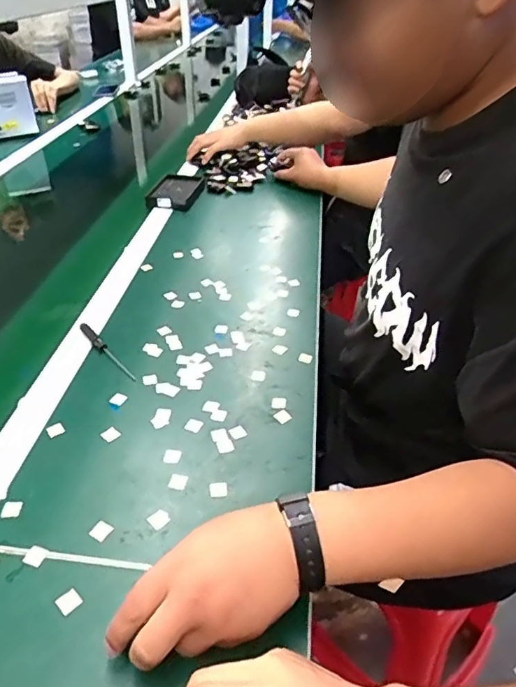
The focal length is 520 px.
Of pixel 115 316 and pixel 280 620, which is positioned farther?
pixel 115 316

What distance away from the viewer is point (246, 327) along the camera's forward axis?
74.3cm

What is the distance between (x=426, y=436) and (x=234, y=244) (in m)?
0.531

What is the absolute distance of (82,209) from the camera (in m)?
2.016

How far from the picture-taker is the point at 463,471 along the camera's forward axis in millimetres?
436

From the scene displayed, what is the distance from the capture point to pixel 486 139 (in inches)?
19.55

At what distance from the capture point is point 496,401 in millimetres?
425

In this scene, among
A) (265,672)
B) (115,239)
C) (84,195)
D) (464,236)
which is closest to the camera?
(265,672)

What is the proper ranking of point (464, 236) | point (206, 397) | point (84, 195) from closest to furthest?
point (464, 236), point (206, 397), point (84, 195)

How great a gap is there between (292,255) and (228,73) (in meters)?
1.990

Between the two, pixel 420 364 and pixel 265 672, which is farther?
pixel 420 364

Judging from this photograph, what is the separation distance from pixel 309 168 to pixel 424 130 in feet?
2.169

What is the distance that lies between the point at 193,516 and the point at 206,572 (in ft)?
0.424

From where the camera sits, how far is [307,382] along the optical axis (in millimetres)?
653

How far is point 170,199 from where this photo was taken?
106.7 centimetres

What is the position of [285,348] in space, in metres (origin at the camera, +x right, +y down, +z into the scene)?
(0.037, 0.006, 0.702)

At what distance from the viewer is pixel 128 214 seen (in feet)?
3.406

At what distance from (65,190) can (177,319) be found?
141.5 centimetres

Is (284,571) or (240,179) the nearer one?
(284,571)

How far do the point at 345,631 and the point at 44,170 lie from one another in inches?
57.05

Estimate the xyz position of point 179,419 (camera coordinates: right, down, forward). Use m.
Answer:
(-0.089, 0.086, 0.590)

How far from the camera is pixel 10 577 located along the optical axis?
17.29 inches

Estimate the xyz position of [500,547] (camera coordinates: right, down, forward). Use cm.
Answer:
(18.9, 15.9, 41.0)
